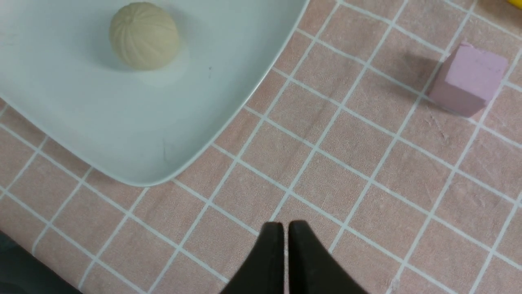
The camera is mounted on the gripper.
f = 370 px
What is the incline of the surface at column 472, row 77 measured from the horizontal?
2°.
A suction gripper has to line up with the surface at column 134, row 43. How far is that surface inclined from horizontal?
36°.
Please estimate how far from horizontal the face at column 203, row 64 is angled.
1°.
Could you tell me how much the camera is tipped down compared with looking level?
76°.
